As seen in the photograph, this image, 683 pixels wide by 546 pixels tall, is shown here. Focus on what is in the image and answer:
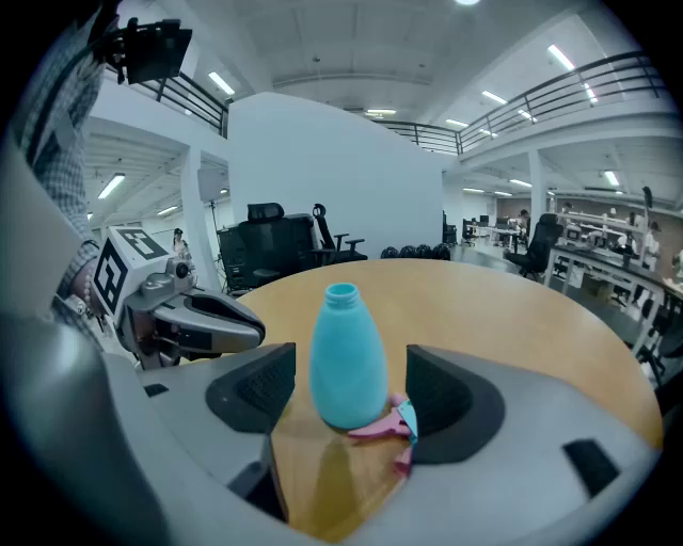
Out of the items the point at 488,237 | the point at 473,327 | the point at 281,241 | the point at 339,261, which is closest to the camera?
the point at 473,327

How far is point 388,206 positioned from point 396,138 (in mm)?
1275

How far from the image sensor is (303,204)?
2.527m

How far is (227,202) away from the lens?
162.33 inches

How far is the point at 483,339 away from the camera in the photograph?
0.206 m

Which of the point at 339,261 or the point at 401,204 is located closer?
the point at 339,261

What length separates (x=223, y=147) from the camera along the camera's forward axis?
7.001 ft

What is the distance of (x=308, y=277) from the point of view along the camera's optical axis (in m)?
0.564

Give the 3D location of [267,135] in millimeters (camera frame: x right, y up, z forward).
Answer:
(-1349, 2313, 2162)

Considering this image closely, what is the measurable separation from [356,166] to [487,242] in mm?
6540

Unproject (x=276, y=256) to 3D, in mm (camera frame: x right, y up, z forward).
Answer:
(-620, 115, 1398)

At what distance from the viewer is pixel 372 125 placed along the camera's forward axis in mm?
2222

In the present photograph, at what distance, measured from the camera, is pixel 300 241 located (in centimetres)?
202.1

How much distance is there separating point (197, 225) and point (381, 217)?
116.16 inches

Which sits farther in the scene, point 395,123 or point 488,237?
point 488,237

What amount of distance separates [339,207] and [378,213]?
661 millimetres

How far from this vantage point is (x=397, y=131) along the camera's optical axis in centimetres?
357.5
